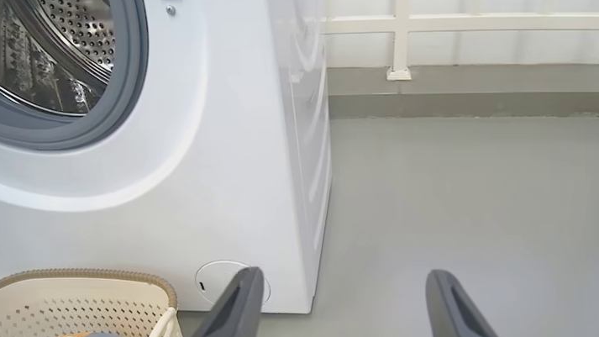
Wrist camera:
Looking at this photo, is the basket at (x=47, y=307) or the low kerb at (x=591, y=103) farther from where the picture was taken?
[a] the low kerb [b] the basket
a
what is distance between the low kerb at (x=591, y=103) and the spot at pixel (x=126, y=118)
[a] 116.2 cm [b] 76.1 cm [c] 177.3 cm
a
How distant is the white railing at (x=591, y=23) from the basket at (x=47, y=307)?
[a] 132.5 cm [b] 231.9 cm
a
